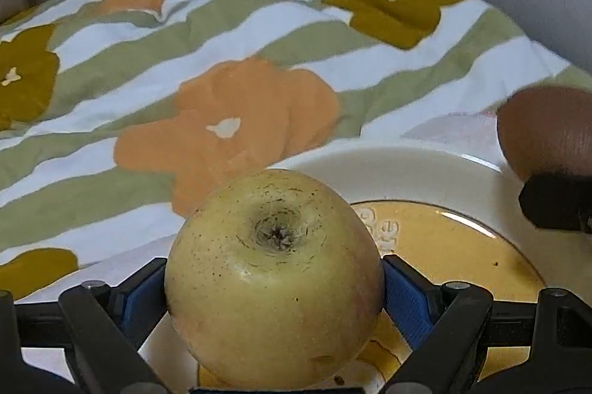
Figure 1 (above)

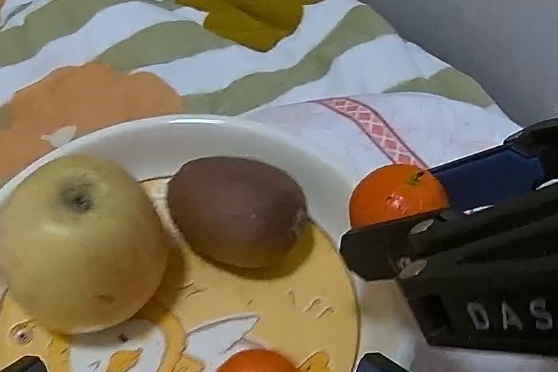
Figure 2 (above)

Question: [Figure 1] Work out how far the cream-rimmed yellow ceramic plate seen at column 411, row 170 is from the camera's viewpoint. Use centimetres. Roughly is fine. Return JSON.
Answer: {"estimate_cm": 21}

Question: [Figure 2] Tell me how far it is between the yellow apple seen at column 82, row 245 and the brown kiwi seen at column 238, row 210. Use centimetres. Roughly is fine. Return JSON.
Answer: {"estimate_cm": 7}

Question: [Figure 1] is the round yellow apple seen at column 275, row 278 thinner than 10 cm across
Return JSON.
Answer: {"estimate": true}

